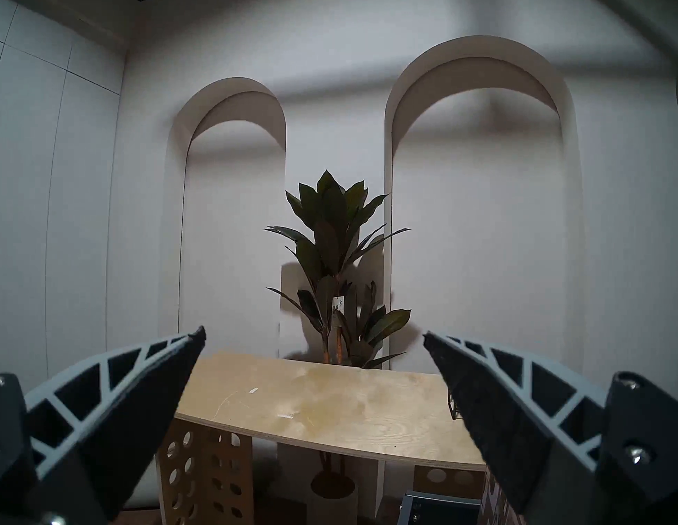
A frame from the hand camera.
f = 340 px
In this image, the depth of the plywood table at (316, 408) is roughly 3.3 feet.
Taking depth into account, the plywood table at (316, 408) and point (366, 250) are 2.1 feet apart.
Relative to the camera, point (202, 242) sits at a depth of 6.5 feet.
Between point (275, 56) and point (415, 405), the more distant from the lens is point (275, 56).
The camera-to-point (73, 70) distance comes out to 5.1 feet.
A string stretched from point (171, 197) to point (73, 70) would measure 3.1 feet.
